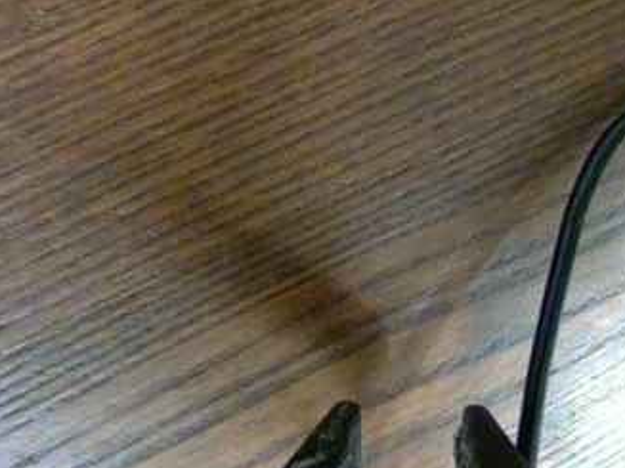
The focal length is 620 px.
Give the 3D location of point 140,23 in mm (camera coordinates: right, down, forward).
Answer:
(-22, -27, 85)

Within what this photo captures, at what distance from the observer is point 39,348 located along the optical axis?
3.74 inches

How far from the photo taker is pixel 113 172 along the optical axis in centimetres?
8.9

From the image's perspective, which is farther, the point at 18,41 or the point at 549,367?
the point at 549,367

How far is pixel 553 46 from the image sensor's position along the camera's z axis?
93 mm

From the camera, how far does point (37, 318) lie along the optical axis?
9.4cm

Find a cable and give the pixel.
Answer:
(564,255)

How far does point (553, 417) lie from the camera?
0.11 metres

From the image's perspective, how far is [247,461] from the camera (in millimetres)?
106

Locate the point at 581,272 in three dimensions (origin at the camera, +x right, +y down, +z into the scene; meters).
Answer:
(0.049, 0.007, 0.106)

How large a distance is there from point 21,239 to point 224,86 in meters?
0.03

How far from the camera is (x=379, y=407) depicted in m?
0.11

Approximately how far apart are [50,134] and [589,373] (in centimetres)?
9.8

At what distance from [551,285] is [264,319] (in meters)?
0.05

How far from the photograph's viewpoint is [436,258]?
0.330 ft

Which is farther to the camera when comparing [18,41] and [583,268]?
[583,268]
